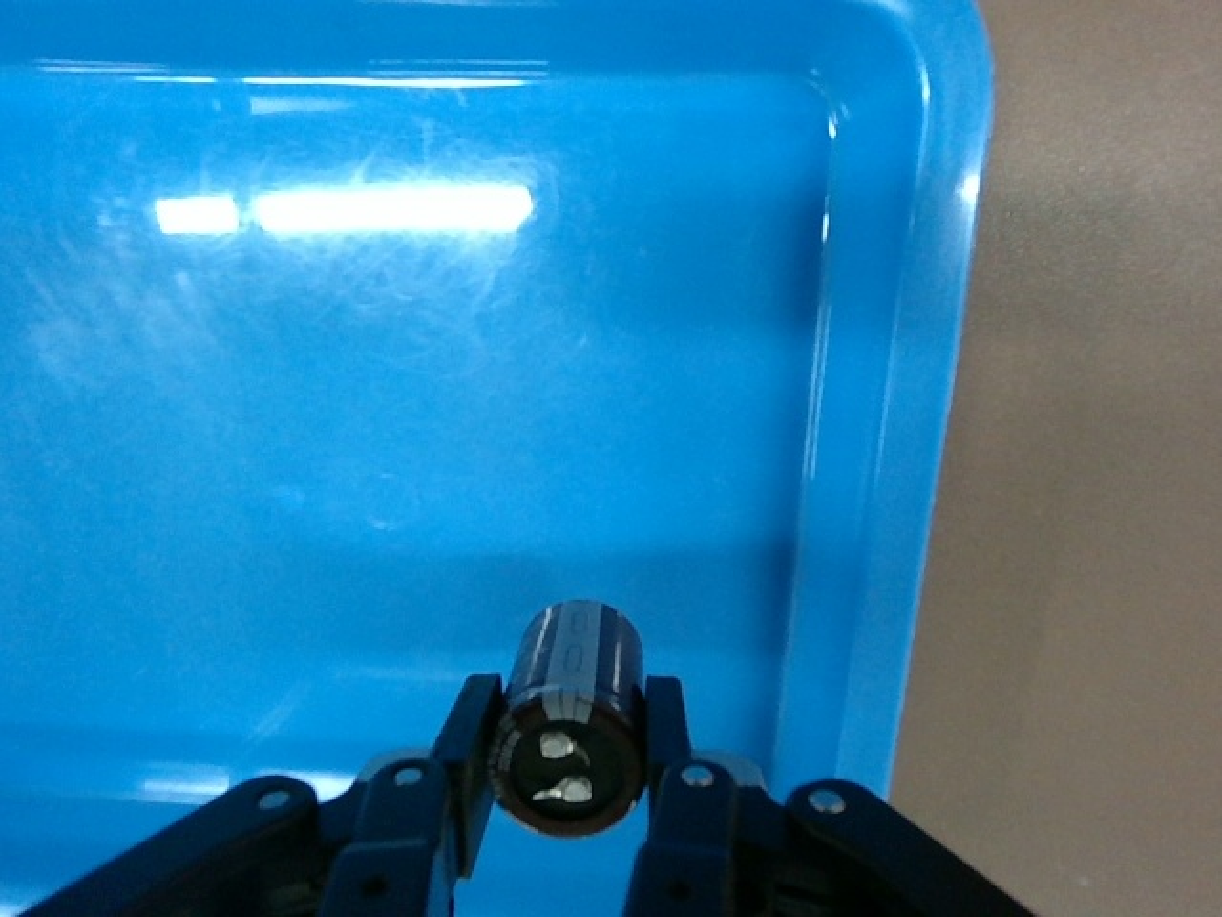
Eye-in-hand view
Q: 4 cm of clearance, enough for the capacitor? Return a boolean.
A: true
